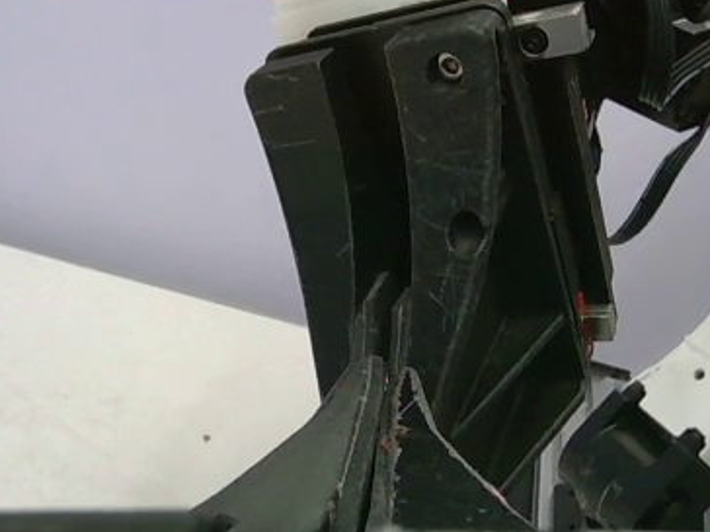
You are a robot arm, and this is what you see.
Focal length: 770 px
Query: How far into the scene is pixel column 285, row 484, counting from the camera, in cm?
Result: 9 cm
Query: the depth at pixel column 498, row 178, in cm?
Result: 16 cm
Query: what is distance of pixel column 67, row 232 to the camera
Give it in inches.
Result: 34 in
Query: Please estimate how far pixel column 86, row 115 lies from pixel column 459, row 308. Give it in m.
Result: 0.72 m
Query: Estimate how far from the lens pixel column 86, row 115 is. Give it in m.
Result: 0.80 m
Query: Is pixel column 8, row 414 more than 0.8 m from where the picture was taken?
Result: no
